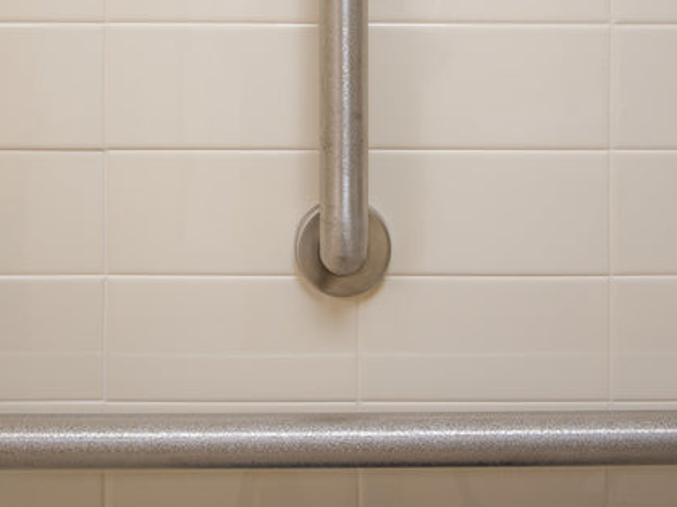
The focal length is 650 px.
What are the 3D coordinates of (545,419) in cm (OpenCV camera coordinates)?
(17, 13, 53)

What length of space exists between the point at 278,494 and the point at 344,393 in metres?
0.11

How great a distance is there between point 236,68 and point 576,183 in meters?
0.32

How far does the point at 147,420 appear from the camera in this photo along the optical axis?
1.69 ft

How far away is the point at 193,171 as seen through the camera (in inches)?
22.6

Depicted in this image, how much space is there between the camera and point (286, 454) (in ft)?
1.66

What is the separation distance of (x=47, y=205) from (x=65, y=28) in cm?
16

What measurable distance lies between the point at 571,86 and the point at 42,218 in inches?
19.2

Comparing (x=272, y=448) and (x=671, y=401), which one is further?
(x=671, y=401)

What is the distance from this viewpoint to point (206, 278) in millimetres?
578

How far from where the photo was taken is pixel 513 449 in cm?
51

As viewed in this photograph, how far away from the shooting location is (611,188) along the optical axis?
1.94 feet

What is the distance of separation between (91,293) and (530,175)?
1.34ft

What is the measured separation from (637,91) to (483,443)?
0.34 metres

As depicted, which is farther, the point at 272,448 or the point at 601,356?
the point at 601,356

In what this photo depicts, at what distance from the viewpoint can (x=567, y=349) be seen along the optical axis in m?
0.59

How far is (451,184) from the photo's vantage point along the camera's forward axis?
58 centimetres

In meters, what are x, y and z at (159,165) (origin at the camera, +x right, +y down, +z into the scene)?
(-0.16, -0.08, 0.57)

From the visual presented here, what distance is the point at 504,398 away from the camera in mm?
591

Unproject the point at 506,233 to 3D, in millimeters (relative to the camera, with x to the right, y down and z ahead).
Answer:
(151, -18, 587)
